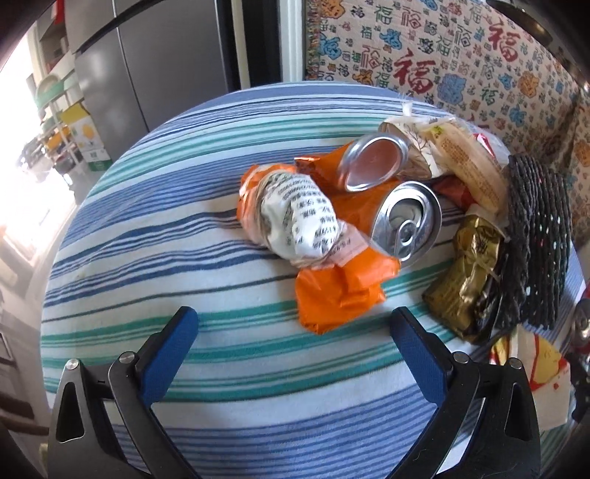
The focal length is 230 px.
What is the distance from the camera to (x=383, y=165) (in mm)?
117

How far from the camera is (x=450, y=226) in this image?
0.144 meters

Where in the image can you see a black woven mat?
[537,236]

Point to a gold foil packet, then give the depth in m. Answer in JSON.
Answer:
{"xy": [464, 279], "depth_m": 0.096}

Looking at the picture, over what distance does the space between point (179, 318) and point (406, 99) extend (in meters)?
0.432

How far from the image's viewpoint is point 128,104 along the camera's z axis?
596mm

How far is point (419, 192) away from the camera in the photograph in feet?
0.320

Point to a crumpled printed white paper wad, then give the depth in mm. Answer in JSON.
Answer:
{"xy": [295, 217], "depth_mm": 84}

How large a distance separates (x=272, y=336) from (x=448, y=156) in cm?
16.4

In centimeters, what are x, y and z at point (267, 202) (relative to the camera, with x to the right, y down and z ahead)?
(-1.1, -1.7, 9.4)

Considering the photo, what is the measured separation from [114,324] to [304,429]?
0.125 metres

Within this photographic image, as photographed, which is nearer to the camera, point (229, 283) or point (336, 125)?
point (229, 283)

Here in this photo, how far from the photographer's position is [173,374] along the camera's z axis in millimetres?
74

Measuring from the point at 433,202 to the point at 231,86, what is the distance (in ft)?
2.136

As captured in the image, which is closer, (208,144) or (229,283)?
(229,283)

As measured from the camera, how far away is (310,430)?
7.9 centimetres

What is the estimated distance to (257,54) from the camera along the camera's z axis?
1.372 feet

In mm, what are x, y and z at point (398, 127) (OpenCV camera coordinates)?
(81, -89, 143)

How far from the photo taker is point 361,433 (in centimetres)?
7.6

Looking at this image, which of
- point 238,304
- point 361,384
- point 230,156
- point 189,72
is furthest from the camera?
point 189,72

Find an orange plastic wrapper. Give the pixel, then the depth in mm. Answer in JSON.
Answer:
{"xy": [343, 290], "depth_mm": 89}
